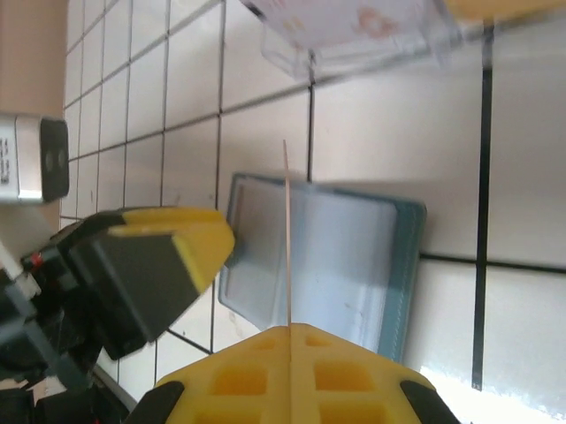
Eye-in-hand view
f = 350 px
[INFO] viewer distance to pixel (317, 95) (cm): 21.6
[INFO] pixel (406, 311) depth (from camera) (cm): 15.8
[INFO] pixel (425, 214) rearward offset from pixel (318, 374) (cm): 9.1
